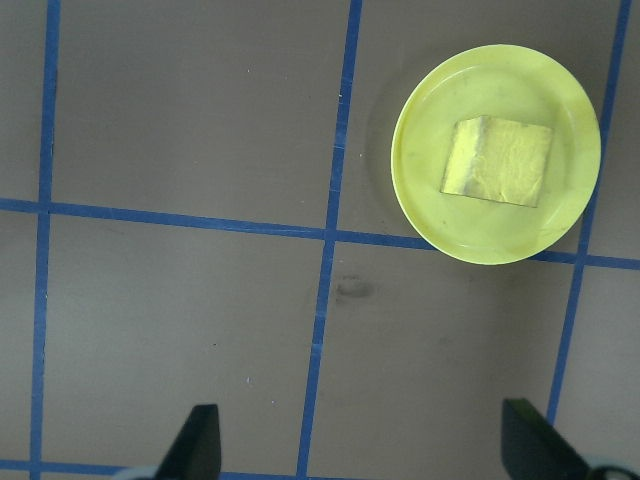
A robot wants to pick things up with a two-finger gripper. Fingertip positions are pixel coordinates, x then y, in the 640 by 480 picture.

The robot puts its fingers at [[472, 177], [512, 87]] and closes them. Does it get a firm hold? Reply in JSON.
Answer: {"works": false, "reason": "finger_hits_object"}

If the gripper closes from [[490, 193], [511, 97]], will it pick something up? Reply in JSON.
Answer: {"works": false, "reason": "finger_hits_object"}

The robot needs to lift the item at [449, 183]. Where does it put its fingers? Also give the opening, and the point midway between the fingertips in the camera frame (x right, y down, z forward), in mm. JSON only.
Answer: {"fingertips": [[480, 210], [503, 114]], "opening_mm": 80, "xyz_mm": [138, -63, 380]}

